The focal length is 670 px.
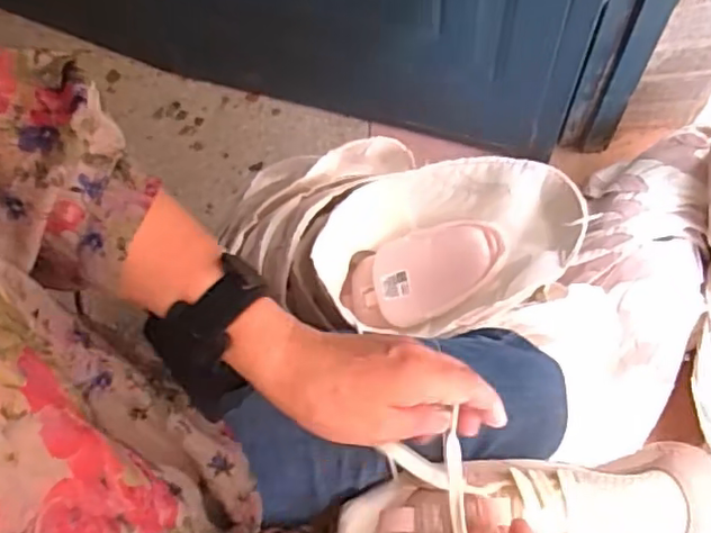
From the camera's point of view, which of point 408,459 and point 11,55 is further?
point 408,459

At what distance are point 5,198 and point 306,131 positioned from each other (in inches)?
31.10

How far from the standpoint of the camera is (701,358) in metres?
0.813

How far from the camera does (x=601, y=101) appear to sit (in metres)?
0.936

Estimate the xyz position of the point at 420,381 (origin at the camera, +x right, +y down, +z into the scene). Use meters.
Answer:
(0.034, 0.060, 0.352)

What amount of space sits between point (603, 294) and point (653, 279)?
65mm

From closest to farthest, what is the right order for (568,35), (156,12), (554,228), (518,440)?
(518,440)
(554,228)
(568,35)
(156,12)

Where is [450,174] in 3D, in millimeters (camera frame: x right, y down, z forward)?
(83, -80, 590)

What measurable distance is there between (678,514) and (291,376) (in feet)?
0.760

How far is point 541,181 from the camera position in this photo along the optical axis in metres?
0.556

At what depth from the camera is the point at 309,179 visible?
2.016 ft

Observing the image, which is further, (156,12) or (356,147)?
(156,12)

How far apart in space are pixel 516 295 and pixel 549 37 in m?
0.447

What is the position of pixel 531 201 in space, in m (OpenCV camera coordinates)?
(0.146, -0.054, 0.561)

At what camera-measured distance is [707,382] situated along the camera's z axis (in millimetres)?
806

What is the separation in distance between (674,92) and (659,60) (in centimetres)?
10.1

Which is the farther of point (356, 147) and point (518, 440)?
point (356, 147)

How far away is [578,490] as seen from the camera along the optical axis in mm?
403

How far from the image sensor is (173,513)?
33.1 centimetres

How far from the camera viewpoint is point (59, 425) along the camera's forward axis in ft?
0.882

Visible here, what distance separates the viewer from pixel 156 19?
0.936 m

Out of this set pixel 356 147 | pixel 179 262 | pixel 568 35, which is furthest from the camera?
pixel 568 35

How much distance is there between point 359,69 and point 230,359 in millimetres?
674
